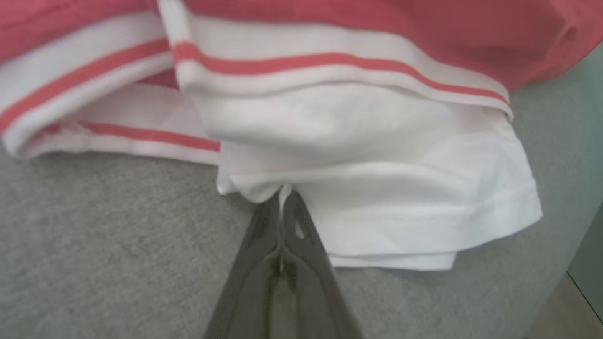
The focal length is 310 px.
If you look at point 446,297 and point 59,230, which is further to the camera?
point 446,297

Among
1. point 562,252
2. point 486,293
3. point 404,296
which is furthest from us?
point 562,252

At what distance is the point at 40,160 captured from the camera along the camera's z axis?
0.235ft

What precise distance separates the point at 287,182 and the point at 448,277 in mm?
84

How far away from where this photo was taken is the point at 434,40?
113 millimetres

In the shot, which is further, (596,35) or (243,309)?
(596,35)

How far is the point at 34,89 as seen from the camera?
0.06m

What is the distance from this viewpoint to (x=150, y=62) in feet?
0.24

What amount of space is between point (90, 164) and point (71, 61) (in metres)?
0.03

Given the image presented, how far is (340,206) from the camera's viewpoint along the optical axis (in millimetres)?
102

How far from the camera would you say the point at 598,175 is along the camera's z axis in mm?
228

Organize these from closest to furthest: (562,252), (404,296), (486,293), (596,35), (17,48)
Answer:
(17,48)
(404,296)
(486,293)
(562,252)
(596,35)

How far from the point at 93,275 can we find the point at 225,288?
0.03 m

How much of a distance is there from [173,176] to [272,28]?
49mm

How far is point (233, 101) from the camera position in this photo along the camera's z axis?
7.2 centimetres

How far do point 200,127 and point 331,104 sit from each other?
0.127ft

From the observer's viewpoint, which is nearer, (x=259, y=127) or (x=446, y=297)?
(x=259, y=127)

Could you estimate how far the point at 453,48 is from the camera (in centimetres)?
11.9

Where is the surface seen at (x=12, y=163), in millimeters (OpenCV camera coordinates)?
(-72, -1, 69)

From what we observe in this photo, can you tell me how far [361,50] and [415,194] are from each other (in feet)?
0.16

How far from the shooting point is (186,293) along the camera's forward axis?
79 millimetres

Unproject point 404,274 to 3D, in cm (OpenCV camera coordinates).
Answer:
(3.8, 3.9, 11.4)

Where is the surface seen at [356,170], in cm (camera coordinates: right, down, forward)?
(1.7, 0.0, 9.5)
